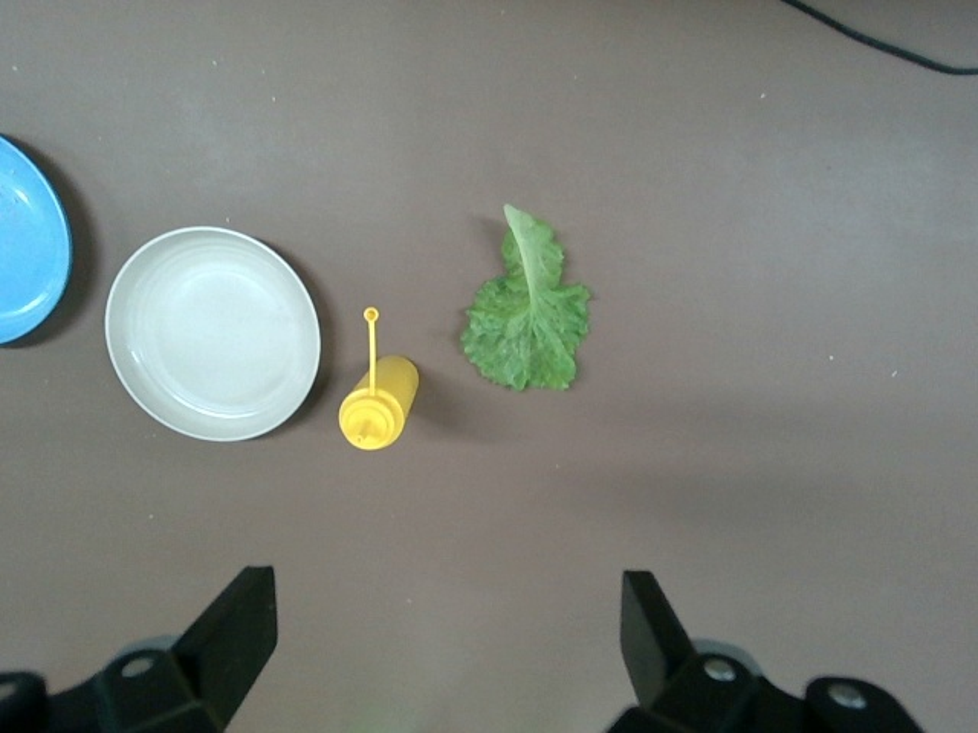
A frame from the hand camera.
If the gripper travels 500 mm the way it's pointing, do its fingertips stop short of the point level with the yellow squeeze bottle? no
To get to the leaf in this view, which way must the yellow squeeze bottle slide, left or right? right
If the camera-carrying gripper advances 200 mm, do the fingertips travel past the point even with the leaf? no
